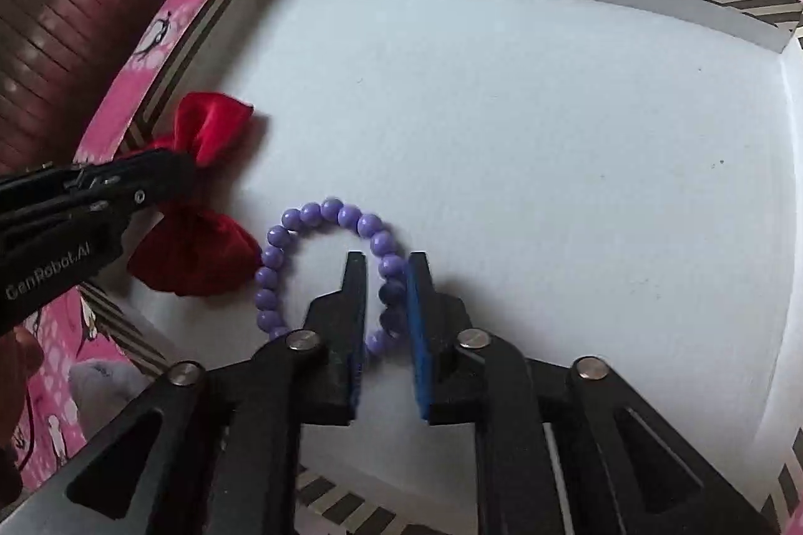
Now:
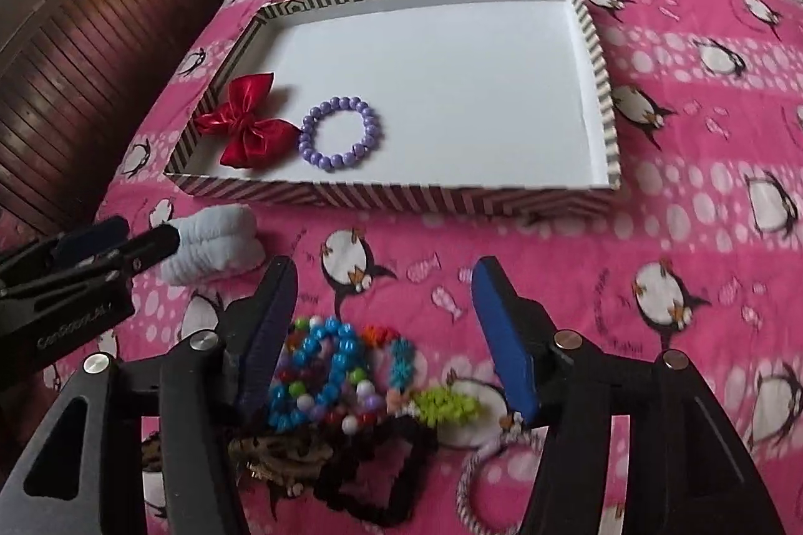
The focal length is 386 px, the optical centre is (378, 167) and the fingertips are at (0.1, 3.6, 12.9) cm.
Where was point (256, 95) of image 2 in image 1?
[213, 141]
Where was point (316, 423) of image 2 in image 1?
out of view
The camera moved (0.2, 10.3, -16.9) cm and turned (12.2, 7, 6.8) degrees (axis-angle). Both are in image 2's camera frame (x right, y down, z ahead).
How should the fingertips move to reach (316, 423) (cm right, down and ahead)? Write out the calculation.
Match in image 1: out of view, so can't triangulate
Depth by eye ≈ 16.9 cm
Right of the camera ≈ -3.3 cm
Down from the camera ≈ 13.5 cm
Offset = (right, down, depth) - fingertips = (-3.3, 13.5, 16.9) - (0.1, 3.6, 12.9) = (-3.4, 9.9, 4.0) cm
Is that point where the fingertips would close? no
